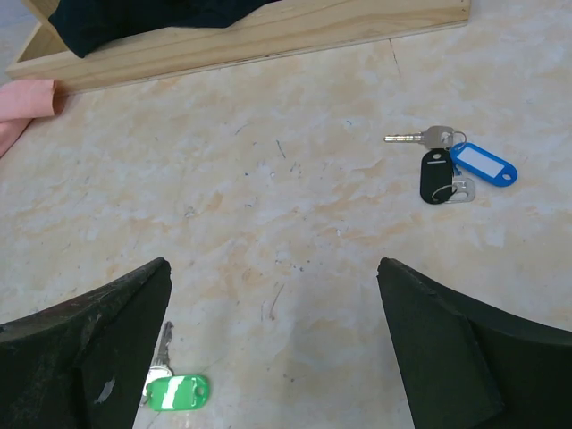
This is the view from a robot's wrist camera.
If you measured straight from the surface at <307, 220> to the surface at <544, 264> with a ruler, what would you get in centimetres? Answer in JSON.
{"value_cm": 16.0}

between the surface at <37, 228> and the surface at <307, 220> which is further from camera
Answer in JSON.
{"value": "surface at <37, 228>"}

Which is nearer to the camera, would you say: the surface at <68, 28> or the surface at <534, 20>? Answer in JSON.
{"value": "surface at <534, 20>"}

Figure out the depth difference between the surface at <179, 29> and the closer surface at <462, 303>
In centimetres, please. Answer in JSON.
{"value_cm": 28.1}

How far would I have to move to get from the surface at <462, 303> to the surface at <68, 28> in a straight line in centimetres? Answer in JSON.
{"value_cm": 45.0}

Give the depth of the surface at <544, 264> relative to the camera. In centimetres, please. Answer in JSON.
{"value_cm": 21.5}

Distance, the surface at <37, 228> to the surface at <534, 20> in centimetres? Answer in JSON.
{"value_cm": 52.6}

